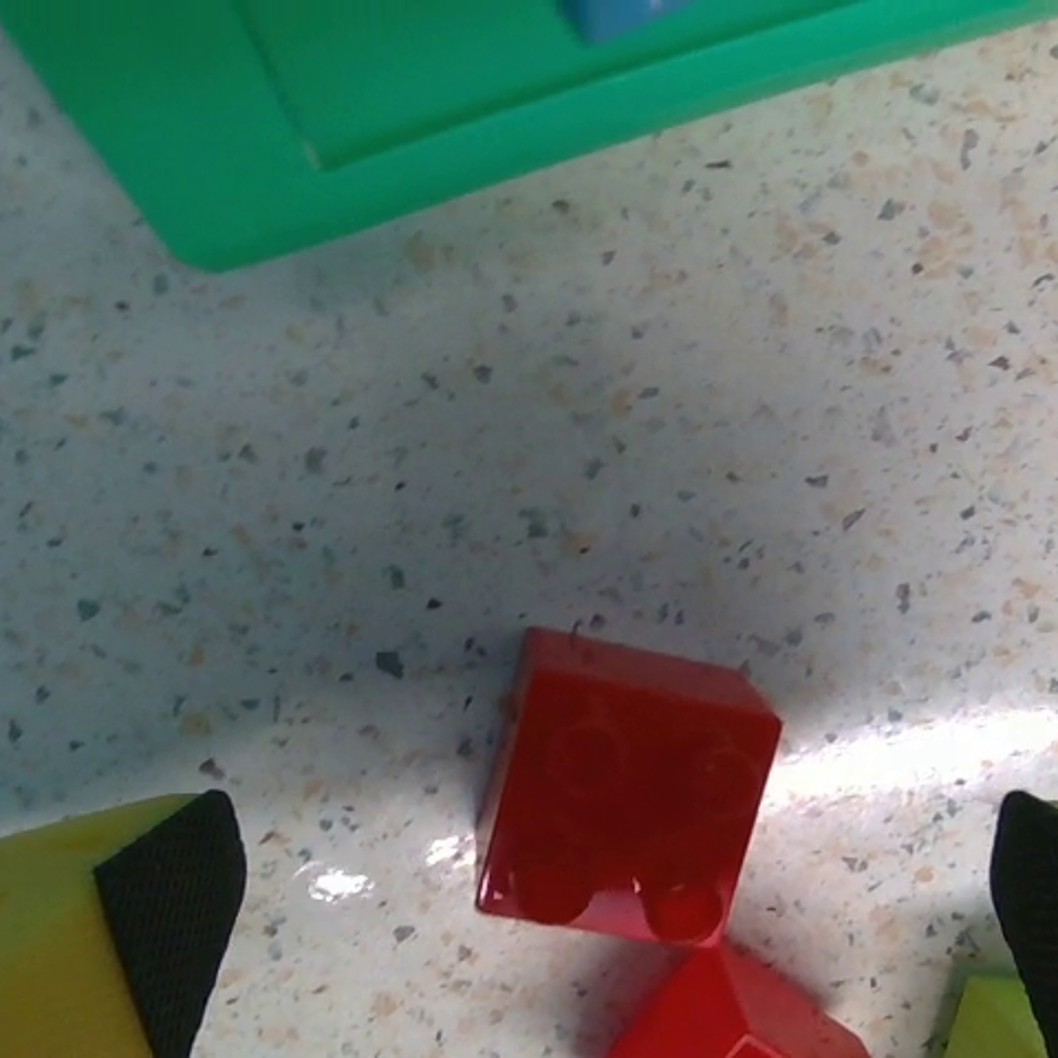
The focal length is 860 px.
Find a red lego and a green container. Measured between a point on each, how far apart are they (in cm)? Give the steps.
Red lego: pixel (622, 799), depth ≈ 10.1 cm
Green container: pixel (270, 126), depth ≈ 6.8 cm
Difference across the image ≈ 7.0 cm
Depth difference = 10.1 − 6.8 = 3.3 cm
Total distance = √(difference across the image² + depth difference²) = √(7.0² + 3.3²) = 7.7 cm
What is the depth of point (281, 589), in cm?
11.2
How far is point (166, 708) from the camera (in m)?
0.113
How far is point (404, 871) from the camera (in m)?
0.120
